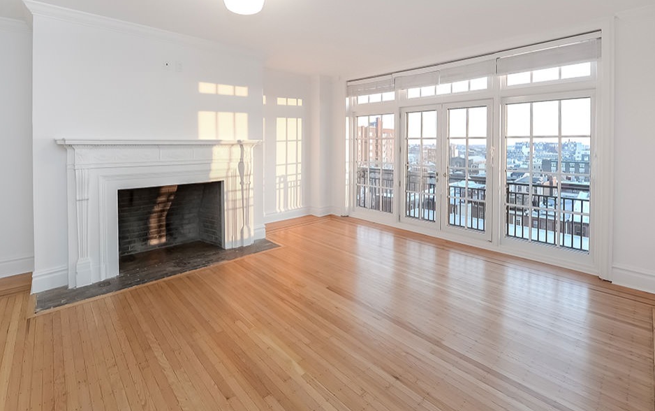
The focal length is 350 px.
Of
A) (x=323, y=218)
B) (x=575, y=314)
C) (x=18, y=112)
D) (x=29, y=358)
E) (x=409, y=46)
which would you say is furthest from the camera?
(x=323, y=218)

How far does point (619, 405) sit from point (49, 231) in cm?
465

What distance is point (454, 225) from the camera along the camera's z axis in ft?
17.5

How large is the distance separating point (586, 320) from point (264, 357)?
2.57 meters

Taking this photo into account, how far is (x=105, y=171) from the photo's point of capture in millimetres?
3602

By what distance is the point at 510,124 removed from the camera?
4.58m

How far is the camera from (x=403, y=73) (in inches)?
220

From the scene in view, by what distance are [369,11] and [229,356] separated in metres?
3.29

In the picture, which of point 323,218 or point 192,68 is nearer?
point 192,68

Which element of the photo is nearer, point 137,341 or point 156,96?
point 137,341

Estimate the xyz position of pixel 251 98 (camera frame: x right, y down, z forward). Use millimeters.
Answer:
(-1067, -1506, 4912)

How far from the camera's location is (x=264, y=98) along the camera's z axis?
6.05 metres

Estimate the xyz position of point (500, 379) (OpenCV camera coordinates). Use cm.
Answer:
(104, 105, 217)

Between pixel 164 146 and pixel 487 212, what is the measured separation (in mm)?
4214

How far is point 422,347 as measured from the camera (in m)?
2.51

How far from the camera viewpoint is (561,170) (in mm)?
4179

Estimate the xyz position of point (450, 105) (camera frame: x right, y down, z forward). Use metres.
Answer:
(1.78, -1.46, 5.14)

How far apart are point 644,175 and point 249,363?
405 centimetres

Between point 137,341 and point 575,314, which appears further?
point 575,314

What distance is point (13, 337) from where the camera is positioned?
2.58m

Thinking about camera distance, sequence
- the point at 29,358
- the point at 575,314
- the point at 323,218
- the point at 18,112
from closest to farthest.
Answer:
the point at 29,358
the point at 575,314
the point at 18,112
the point at 323,218

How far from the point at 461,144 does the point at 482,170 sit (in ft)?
1.57

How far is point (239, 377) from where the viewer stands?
215 cm
